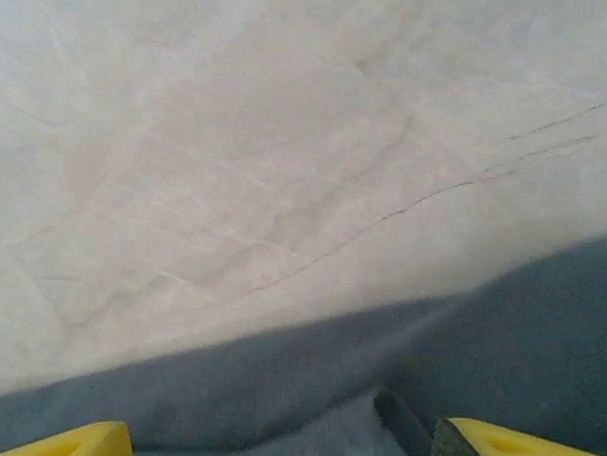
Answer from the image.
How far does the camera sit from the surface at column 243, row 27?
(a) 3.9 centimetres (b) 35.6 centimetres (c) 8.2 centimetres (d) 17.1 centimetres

d

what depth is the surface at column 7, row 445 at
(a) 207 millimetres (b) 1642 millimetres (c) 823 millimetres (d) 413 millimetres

a

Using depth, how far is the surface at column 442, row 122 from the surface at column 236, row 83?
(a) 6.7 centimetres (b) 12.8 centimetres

a

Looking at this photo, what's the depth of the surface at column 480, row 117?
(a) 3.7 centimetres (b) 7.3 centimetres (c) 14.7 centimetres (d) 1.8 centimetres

c

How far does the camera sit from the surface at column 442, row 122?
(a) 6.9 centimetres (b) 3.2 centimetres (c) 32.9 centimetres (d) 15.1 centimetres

d

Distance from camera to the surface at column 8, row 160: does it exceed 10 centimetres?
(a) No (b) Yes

b

